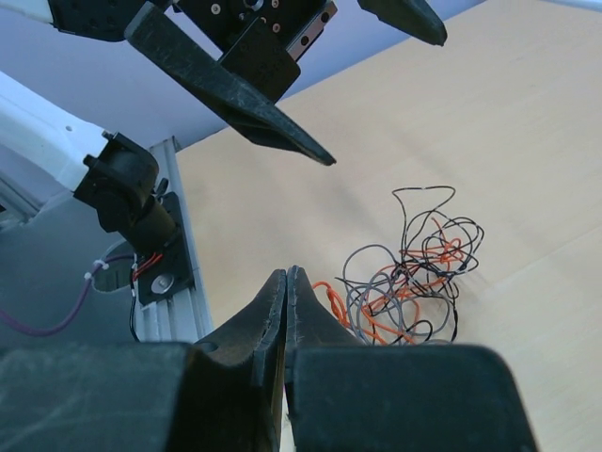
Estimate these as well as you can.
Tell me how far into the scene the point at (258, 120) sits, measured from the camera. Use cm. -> 20.9 cm
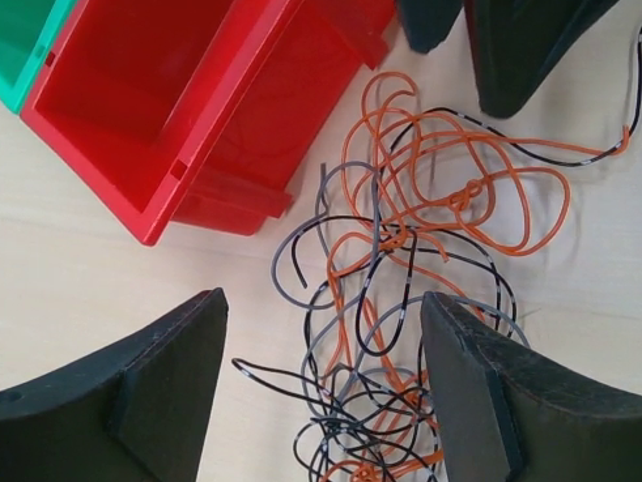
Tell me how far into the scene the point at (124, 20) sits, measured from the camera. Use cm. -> 26.8 cm
